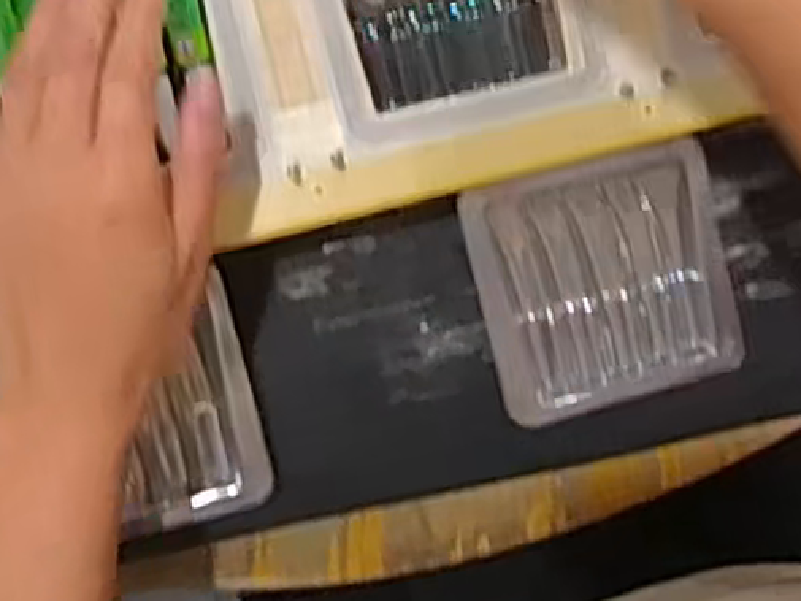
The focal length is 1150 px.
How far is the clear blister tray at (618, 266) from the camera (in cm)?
48.4
